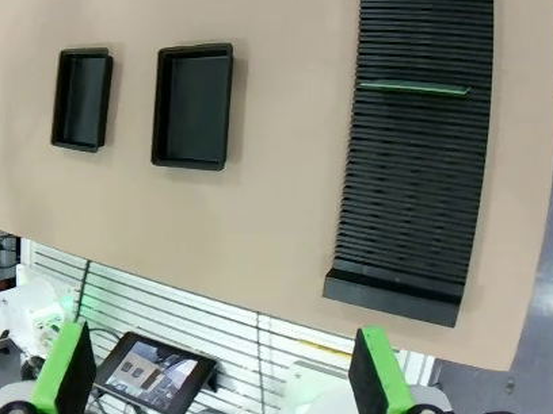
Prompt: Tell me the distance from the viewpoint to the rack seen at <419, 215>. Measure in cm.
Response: 59.5 centimeters

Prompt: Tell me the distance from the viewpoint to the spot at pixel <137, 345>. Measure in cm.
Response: 99.0 centimeters

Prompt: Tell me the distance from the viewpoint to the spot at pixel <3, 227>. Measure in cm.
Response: 100.2 centimeters

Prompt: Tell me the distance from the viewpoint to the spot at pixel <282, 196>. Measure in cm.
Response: 69.9 centimeters

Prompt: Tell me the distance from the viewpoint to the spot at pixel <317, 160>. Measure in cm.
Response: 67.1 centimeters

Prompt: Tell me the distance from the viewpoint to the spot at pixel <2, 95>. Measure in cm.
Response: 97.7 centimeters

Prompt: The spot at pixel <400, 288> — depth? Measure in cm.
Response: 59.6 centimeters

